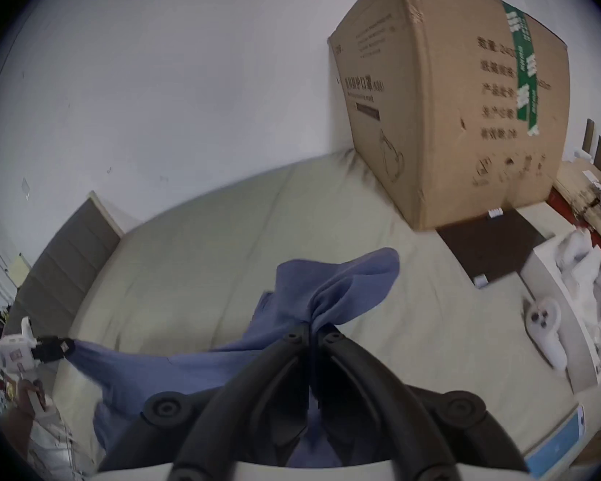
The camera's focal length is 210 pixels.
1. Distance of pixel 217,208 from the lens?
A. 440 mm
B. 761 mm
B. 761 mm
2. Distance of pixel 355,169 from the lens?
A. 676 mm
B. 1264 mm
A. 676 mm
3. Distance of pixel 436,365 from the lens?
A. 304 mm
B. 443 mm
C. 208 mm
C. 208 mm
